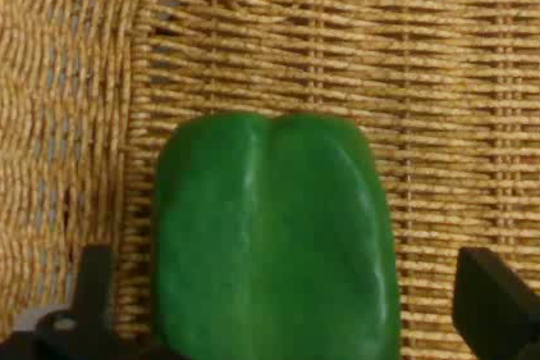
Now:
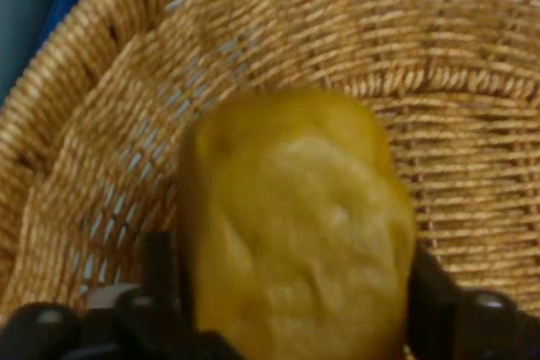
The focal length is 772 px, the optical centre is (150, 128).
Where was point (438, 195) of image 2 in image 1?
out of view
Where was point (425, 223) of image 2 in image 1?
out of view
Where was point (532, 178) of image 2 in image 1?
out of view
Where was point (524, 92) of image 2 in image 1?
out of view
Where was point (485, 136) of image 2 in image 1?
out of view
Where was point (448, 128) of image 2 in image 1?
out of view
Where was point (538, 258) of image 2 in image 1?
out of view
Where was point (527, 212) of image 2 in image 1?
out of view
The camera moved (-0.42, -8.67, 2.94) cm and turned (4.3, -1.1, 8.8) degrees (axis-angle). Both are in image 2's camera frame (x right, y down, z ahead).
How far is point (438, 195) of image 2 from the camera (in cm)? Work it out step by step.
Match in image 1: out of view, so can't triangulate
Estimated depth ≈ 24.0 cm
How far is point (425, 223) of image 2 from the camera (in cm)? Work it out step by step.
Match in image 1: out of view, so can't triangulate
Estimated depth ≈ 23.8 cm
